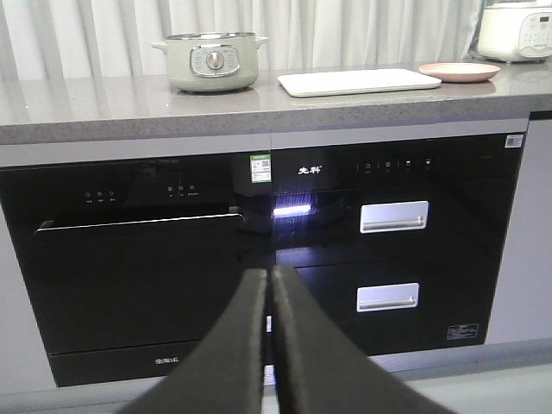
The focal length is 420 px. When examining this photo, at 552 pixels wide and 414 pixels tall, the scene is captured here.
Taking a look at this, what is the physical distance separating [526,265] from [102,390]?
1.161 m

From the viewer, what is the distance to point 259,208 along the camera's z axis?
3.228 feet

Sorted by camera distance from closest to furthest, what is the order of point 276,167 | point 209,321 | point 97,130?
point 97,130 < point 276,167 < point 209,321

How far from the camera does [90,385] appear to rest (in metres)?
1.137

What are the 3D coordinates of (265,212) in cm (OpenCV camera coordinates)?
(-0.2, 5.5, 98.9)

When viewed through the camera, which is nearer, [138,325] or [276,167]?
[276,167]

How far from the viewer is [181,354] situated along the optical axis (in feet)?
3.682

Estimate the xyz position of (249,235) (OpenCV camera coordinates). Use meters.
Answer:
(-0.038, 0.111, 1.008)

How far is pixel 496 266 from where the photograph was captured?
1112 mm

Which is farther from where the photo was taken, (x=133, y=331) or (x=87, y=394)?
(x=87, y=394)

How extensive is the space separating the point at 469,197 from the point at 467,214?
0.044 m

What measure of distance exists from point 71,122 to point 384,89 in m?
0.696

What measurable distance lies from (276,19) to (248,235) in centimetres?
79.7

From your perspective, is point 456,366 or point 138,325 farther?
point 456,366

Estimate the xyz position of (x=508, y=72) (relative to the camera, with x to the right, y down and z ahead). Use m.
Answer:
(0.674, -0.323, 1.198)

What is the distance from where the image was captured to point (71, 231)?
0.934m

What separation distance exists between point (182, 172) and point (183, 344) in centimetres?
47.3

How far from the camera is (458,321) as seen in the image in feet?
3.858

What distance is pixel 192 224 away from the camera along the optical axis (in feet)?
3.142

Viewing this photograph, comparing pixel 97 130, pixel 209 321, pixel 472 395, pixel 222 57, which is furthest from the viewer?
pixel 472 395

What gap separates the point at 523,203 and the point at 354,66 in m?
0.691

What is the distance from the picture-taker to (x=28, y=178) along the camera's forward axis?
2.941 feet

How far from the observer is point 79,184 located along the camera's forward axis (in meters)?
0.915
